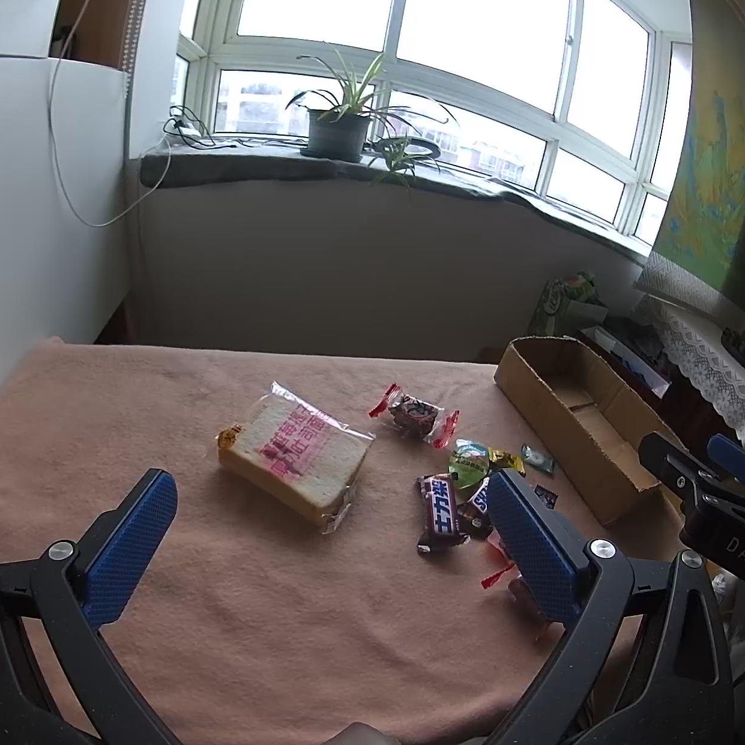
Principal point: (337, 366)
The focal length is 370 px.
The camera defines the axes x right, y down, z forward. What's the position of the bread slice relative to it in cm? (-3.5, 6.9, 28.7)
